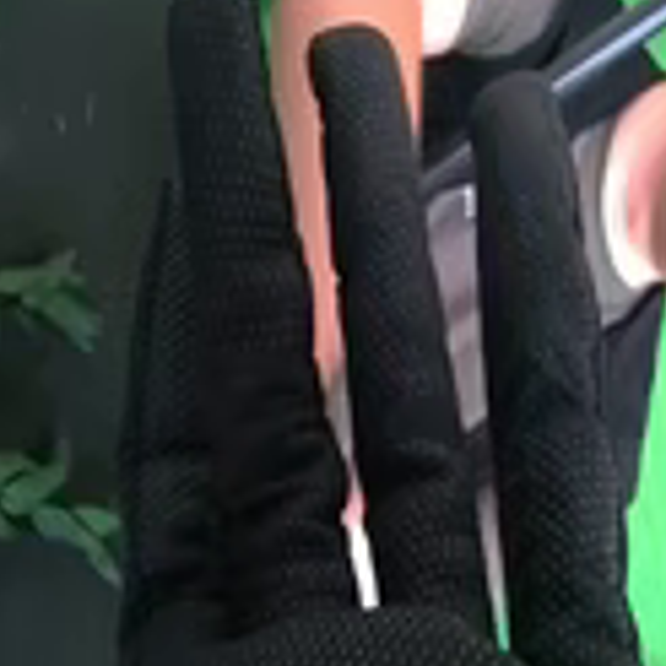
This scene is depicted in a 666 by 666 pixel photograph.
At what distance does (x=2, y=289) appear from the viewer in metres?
0.22

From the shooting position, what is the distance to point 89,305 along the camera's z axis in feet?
0.86

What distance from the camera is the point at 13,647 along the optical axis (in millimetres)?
201

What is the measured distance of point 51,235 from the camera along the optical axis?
0.830 ft

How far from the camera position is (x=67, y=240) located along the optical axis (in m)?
0.26

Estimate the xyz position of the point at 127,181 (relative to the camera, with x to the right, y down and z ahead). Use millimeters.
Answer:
(-101, -42, 309)

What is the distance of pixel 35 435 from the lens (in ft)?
0.74

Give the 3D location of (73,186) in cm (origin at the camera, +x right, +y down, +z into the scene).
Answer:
(-11.1, -3.5, 27.1)

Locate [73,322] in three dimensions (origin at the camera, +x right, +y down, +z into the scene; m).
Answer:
(-0.102, -0.002, 0.248)

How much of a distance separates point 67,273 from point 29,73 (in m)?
0.05

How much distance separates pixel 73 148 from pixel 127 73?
0.193 ft

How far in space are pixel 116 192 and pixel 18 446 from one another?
10.2 centimetres

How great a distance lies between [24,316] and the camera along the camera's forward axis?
0.747 feet

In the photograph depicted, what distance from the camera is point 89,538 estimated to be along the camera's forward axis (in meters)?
0.23

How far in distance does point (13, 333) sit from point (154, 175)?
0.12 m

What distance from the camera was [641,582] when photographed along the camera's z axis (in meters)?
1.54

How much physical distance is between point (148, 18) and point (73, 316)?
0.481 feet
